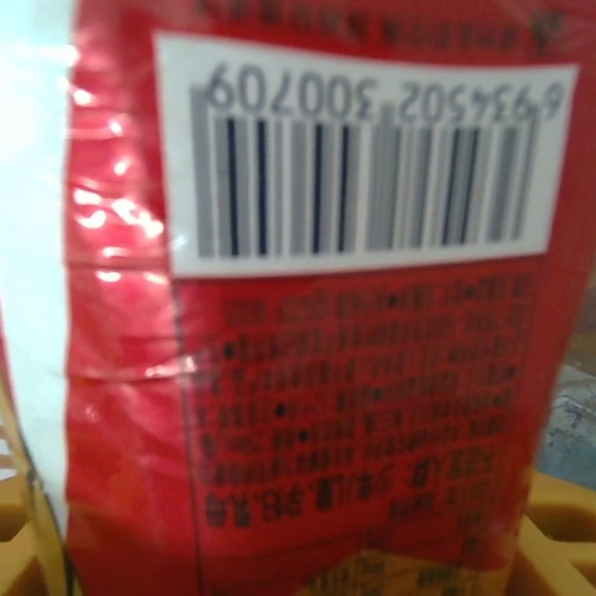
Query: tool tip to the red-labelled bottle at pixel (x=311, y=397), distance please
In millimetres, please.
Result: I estimate 53mm.
